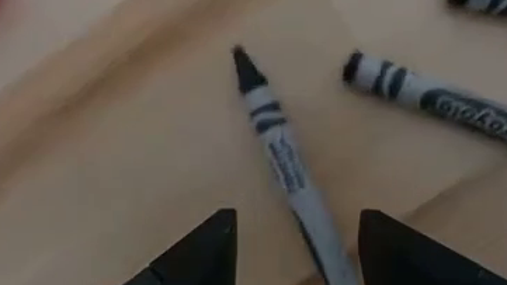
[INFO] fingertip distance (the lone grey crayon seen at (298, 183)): 0.5 inches.
